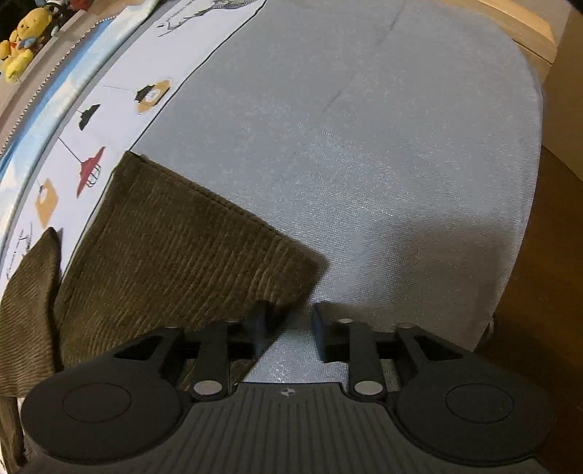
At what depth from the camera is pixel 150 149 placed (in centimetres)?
26.3

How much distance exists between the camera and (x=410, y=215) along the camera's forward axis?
0.615 ft

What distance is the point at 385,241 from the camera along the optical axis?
0.188 metres

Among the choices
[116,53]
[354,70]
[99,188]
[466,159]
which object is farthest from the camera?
[116,53]

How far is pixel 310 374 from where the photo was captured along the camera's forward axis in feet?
0.559

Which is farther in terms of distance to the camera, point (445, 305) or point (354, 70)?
point (354, 70)

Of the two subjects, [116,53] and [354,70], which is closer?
[354,70]

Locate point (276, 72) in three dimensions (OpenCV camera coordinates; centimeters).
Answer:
(-1.4, -18.4, 24.6)

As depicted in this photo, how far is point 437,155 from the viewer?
0.192 m

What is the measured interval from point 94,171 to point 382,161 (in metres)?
0.343

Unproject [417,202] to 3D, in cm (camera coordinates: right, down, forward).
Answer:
(9.6, -3.3, 18.8)

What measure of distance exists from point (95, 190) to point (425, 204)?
361mm

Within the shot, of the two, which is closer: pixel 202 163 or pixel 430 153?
pixel 430 153

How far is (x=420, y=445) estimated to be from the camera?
0.037m

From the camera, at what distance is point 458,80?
0.199 metres

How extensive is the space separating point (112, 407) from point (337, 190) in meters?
0.195

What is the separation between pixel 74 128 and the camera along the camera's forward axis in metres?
0.331

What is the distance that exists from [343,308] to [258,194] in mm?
111

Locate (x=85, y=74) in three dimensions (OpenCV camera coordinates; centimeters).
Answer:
(-44.9, -37.5, 37.7)

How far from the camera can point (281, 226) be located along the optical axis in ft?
0.683

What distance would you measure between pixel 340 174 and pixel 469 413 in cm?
18.9

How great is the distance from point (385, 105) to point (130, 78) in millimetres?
380

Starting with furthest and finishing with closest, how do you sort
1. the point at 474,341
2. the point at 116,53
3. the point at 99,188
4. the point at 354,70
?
the point at 116,53, the point at 99,188, the point at 354,70, the point at 474,341
